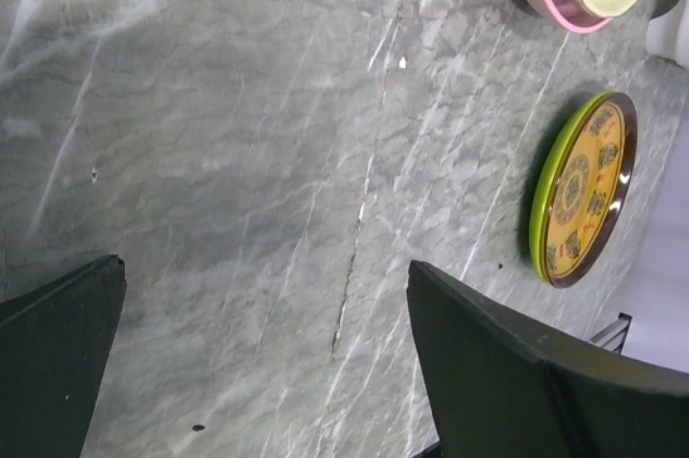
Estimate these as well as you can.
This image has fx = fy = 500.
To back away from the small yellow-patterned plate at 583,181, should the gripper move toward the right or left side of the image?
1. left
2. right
1
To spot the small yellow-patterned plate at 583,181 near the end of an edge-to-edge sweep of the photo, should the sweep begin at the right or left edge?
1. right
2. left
2
